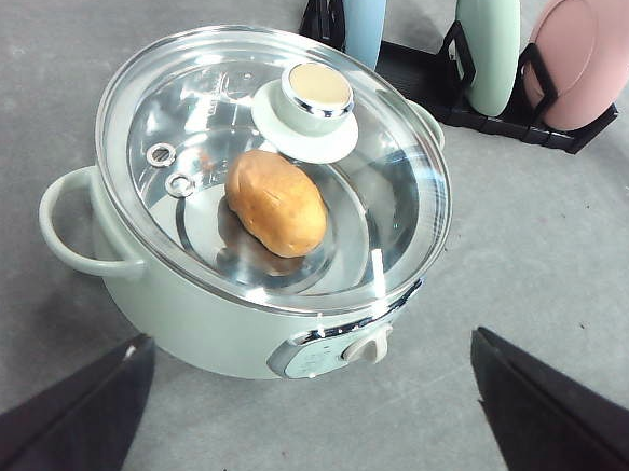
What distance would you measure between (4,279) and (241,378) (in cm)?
19.0

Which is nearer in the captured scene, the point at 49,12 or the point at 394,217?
the point at 394,217

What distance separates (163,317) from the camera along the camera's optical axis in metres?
0.31

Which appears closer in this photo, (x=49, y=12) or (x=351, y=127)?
(x=351, y=127)

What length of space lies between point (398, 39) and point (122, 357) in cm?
69.6

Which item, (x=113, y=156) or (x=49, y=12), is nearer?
(x=113, y=156)

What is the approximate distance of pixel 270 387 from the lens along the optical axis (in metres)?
0.39

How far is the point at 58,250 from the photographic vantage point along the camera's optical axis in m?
0.27

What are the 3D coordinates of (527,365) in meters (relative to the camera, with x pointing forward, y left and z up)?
(0.104, -0.045, -0.028)

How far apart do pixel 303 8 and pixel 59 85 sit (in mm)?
350

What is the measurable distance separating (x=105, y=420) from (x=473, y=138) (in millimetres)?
618

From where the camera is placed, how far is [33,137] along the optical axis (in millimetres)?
441

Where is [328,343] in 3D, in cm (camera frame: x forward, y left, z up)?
(30.6, -0.9, -6.7)

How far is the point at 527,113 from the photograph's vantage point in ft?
2.18

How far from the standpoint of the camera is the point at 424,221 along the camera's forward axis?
1.158 ft

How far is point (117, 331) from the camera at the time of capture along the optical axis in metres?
0.37

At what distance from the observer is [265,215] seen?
364mm
